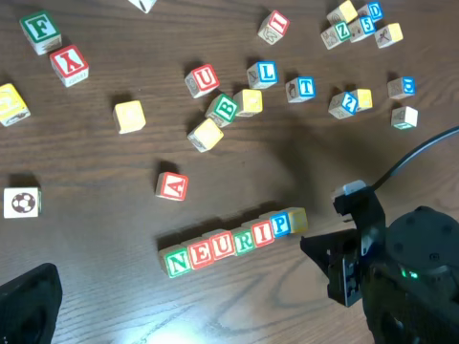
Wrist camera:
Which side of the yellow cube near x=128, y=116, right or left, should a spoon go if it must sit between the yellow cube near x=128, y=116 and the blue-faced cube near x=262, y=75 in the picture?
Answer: right
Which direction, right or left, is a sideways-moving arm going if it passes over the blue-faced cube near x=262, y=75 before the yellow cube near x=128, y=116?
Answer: left
